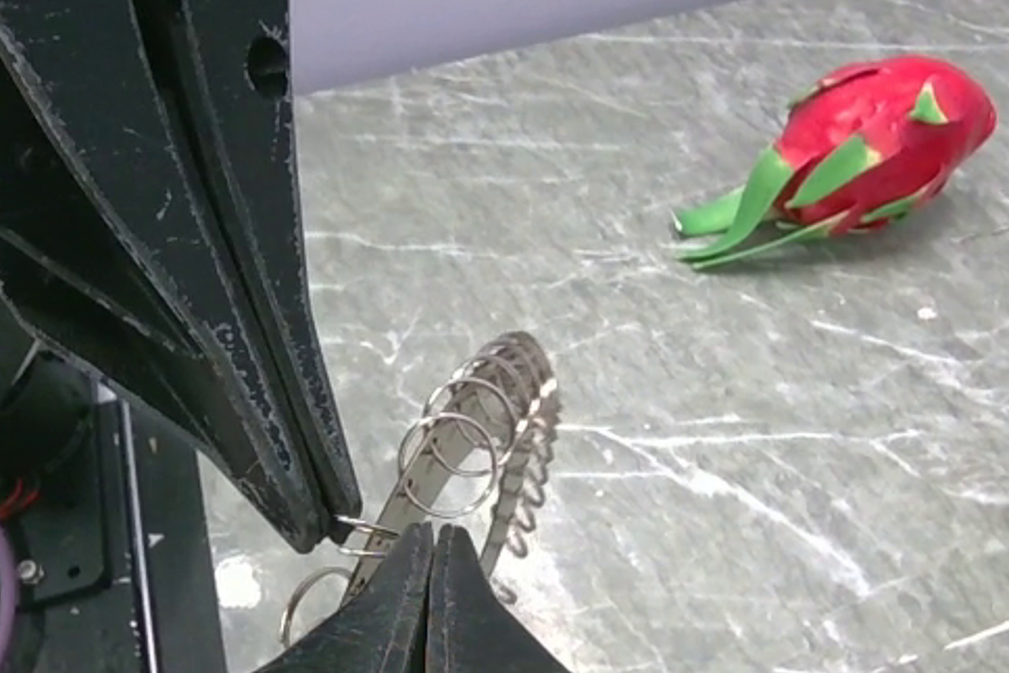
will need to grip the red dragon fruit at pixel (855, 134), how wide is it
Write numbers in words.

nine centimetres

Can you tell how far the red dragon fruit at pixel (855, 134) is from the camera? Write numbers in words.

forty-five centimetres

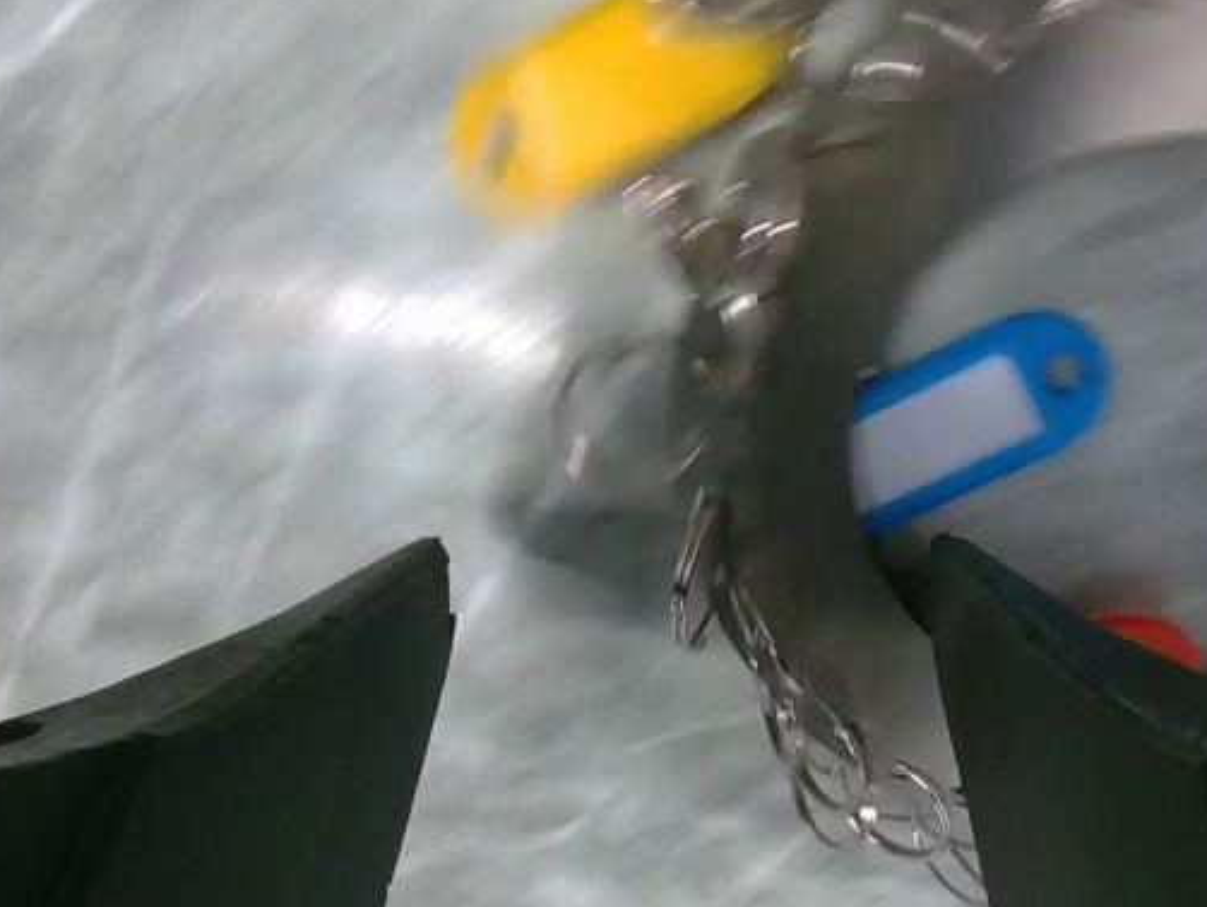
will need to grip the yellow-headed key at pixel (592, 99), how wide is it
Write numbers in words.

two centimetres

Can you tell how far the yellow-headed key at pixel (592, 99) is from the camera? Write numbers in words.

thirteen centimetres

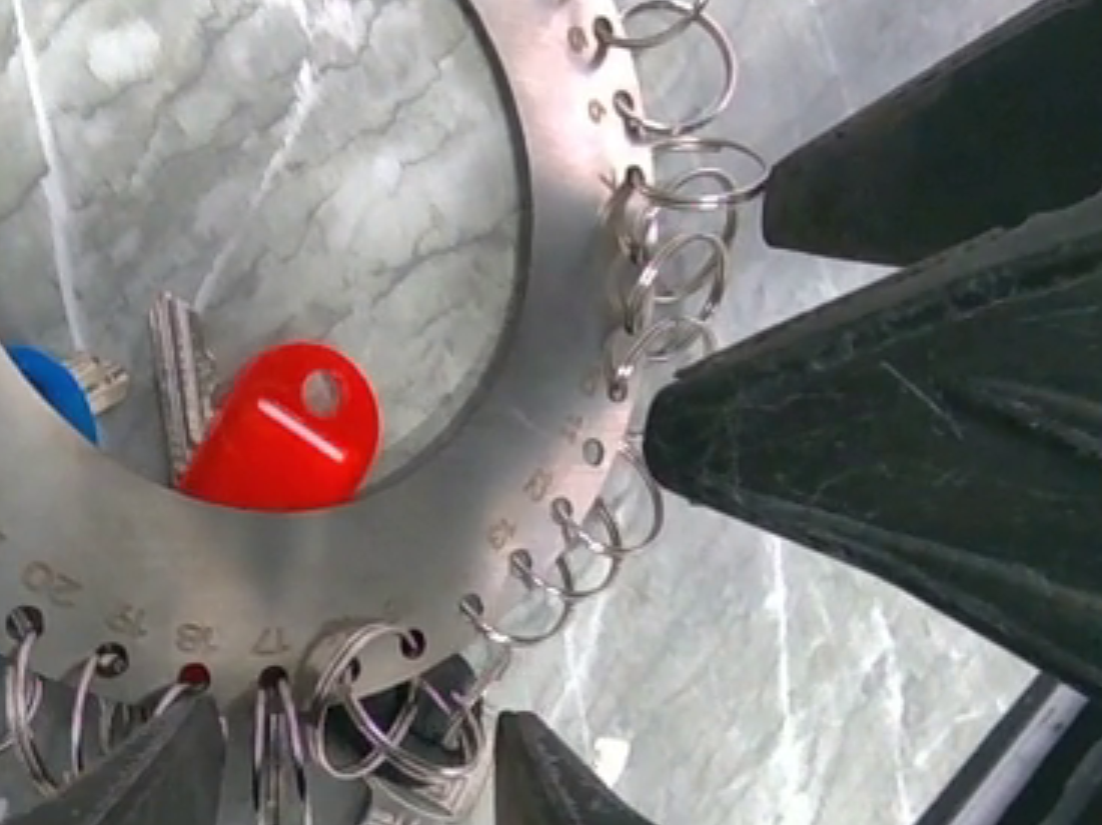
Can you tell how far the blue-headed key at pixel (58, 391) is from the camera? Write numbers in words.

fourteen centimetres

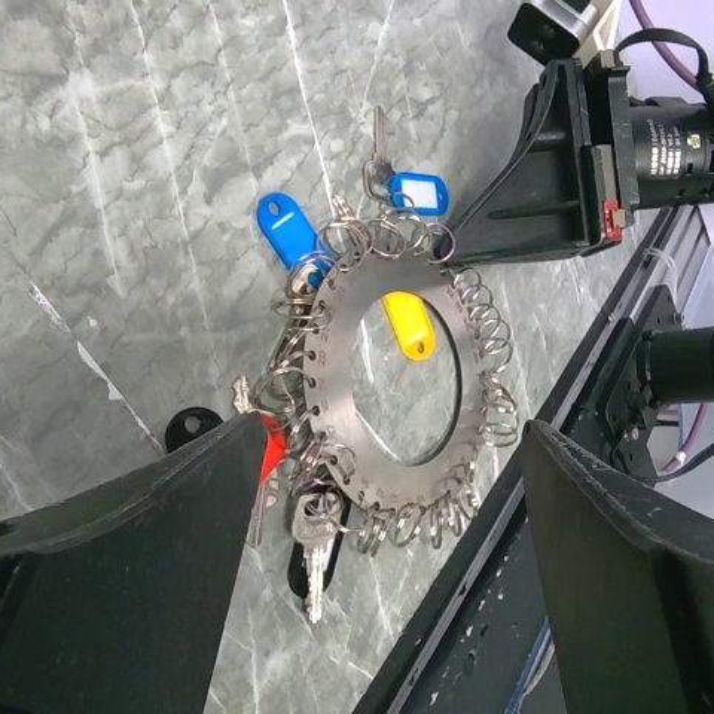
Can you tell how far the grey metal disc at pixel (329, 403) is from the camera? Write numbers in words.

twenty-six centimetres

